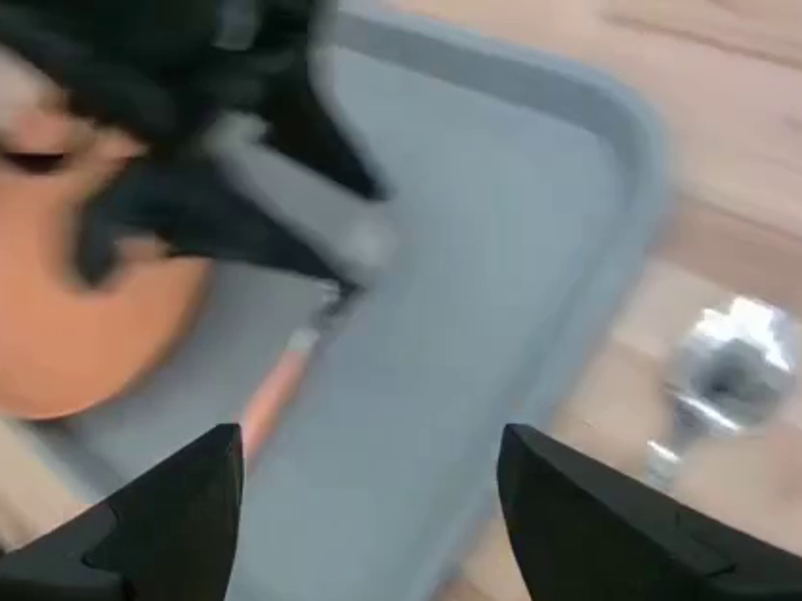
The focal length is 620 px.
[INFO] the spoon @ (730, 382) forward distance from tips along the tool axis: 16.5 cm
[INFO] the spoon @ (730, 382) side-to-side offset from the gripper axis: 18.3 cm to the right
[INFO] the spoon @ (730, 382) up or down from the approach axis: down
